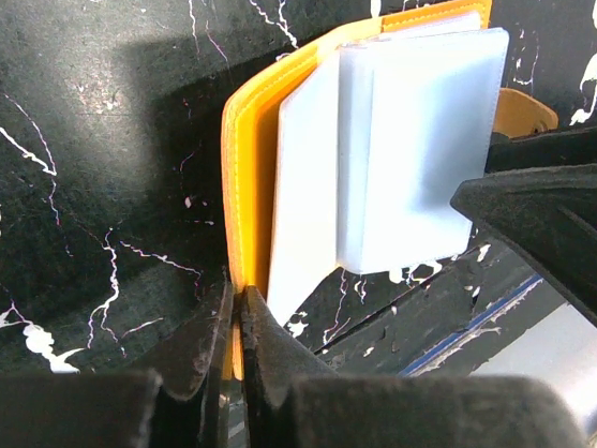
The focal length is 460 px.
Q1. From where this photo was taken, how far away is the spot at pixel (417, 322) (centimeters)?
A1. 29.3 centimeters

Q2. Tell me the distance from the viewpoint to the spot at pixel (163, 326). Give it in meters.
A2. 0.179 meters

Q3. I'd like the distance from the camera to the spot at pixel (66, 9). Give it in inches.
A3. 4.6 inches

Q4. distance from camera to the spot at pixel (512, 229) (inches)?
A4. 6.6 inches

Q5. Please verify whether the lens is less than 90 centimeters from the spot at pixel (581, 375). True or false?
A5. true

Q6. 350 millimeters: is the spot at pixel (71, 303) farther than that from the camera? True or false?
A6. false

